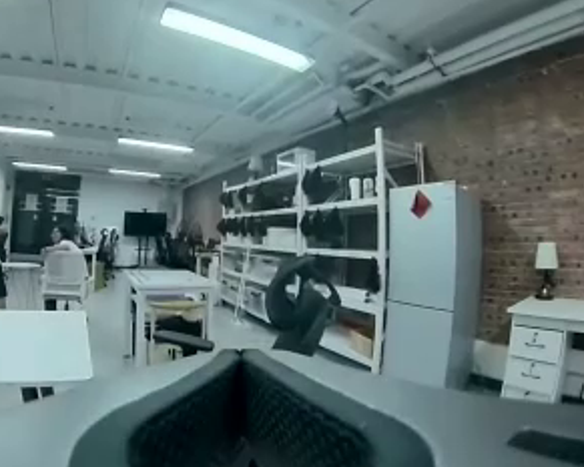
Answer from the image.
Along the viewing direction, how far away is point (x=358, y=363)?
The depth is 267.7 centimetres.

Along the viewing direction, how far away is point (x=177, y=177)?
The depth is 507.9 centimetres.

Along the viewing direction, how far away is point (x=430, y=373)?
The depth is 207.1 centimetres.

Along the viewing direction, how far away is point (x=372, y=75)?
The depth is 282.7 centimetres.

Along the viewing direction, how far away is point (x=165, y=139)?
The depth is 454.6 centimetres.

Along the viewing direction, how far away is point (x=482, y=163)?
The depth is 236.9 centimetres.

